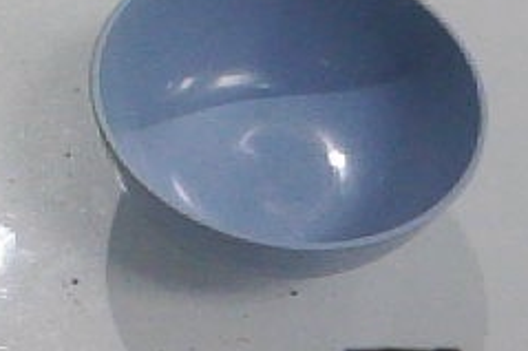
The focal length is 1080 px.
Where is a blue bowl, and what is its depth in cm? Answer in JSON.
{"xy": [286, 102], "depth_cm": 43.3}
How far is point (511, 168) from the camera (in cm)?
42.4
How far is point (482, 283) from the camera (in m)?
0.392
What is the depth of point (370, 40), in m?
0.416
